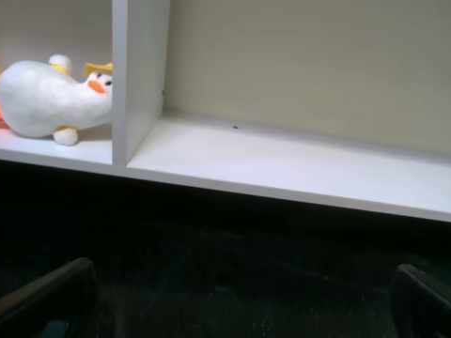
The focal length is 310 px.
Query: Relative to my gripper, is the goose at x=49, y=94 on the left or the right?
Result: left
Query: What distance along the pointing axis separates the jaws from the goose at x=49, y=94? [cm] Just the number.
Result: 22.7
